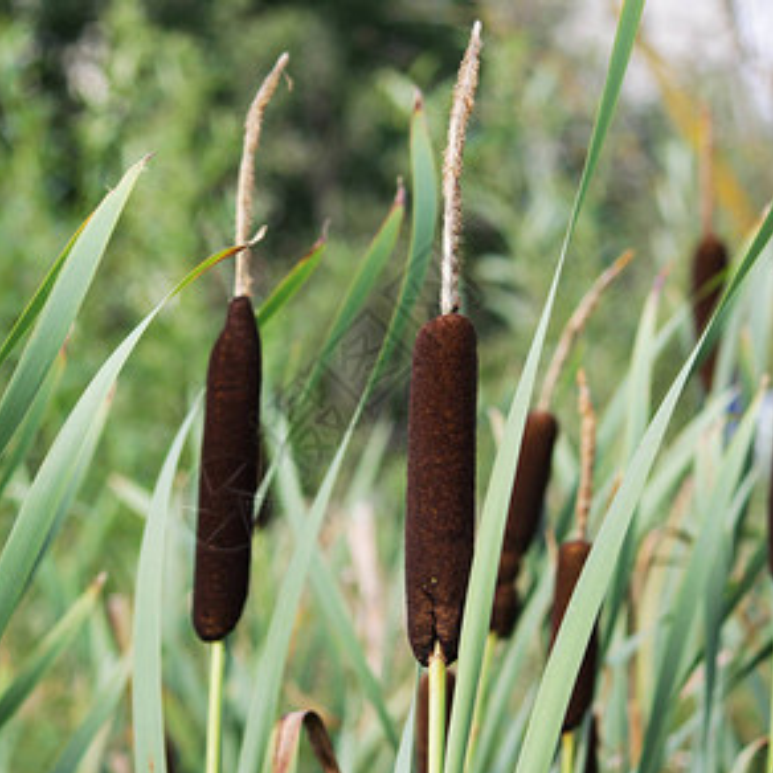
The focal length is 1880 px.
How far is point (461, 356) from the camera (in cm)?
88.1
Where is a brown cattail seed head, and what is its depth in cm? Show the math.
Pixel: (440, 483)
Edges: (427, 663), (446, 316)
Size in the image = √((446 − 427)² + (663 − 316)²) = 348 px
Physical size ≈ 16.4 cm
Distance from the camera = focal length × physical size / size in the image = 1880 × 16.4 / 348 = 88.6 cm
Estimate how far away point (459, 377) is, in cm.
88.0
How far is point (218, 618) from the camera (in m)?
1.008
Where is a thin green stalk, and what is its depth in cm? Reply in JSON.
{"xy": [480, 702], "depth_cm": 120.3}
